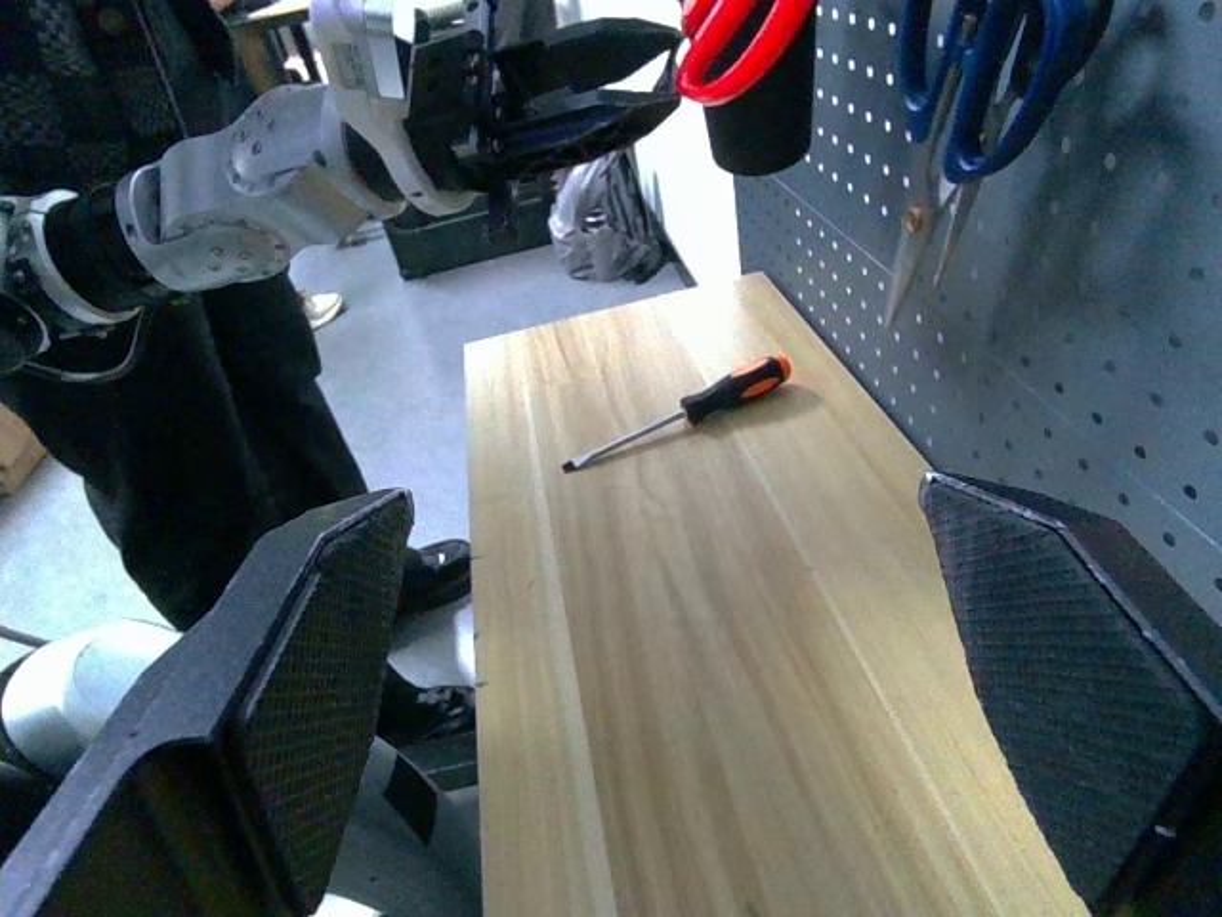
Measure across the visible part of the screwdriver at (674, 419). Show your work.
True span ≈ 17.8 cm
Edge pixels: (569, 473), (789, 362)
Span in pixels = √((789 − 569)² + (473 − 362)²) = 246 px
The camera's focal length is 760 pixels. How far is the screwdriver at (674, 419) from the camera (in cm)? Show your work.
Depth = focal length × true span ÷ span in pixels = 760 × 17.8 ÷ 246 = 55.0 cm
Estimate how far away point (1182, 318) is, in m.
0.250
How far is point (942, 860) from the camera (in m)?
0.285
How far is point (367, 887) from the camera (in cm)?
47.3
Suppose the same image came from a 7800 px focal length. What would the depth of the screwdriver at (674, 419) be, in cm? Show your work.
Depth = focal length × true span ÷ span in pixels = 7800 × 17.8 ÷ 246 = 564.4 cm
